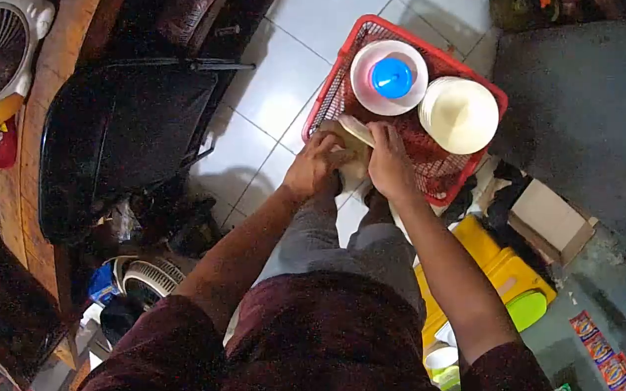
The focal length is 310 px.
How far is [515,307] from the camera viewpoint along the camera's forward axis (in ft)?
3.285

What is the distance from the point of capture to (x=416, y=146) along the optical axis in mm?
749

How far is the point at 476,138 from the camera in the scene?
21.01 inches

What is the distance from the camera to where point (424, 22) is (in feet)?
3.502

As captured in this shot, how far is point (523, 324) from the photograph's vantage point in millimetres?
1028

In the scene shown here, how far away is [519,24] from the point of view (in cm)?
87.0

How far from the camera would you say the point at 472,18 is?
3.265ft

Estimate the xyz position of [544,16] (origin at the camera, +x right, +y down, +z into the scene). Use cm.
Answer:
(89.0, -69.5, 77.2)

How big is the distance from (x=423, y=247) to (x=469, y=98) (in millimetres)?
323

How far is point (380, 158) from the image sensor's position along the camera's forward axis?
50.5 centimetres

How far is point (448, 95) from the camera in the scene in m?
0.522

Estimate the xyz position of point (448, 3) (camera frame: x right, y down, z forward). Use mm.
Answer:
(552, -802, 995)

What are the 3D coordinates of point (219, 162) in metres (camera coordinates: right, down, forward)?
(-0.447, -0.152, 1.405)
